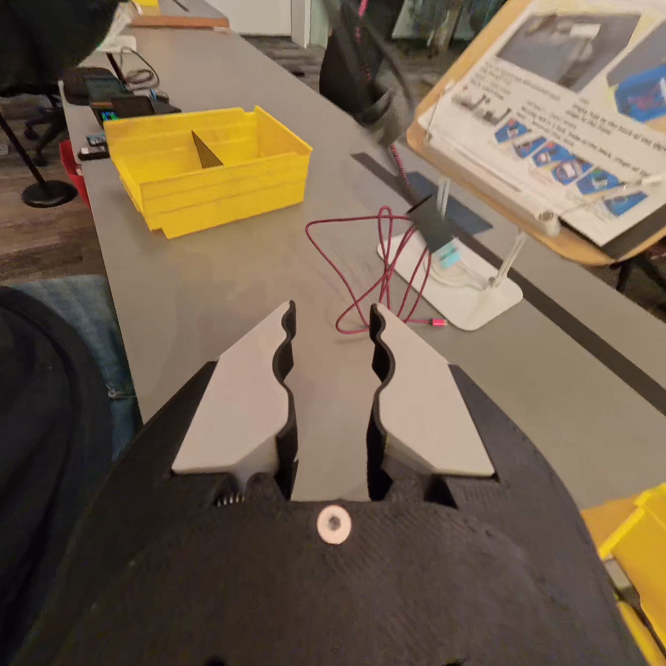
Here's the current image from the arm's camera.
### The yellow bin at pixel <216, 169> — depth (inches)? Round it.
That's 17 inches.

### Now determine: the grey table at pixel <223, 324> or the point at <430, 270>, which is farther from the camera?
The point at <430, 270> is deeper.

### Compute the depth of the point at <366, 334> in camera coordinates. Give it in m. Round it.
It's about 0.40 metres away.

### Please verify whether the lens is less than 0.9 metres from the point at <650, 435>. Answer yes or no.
Yes.

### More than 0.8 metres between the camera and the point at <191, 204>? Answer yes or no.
No.

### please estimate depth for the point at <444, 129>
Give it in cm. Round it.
Somewhere near 37 centimetres.

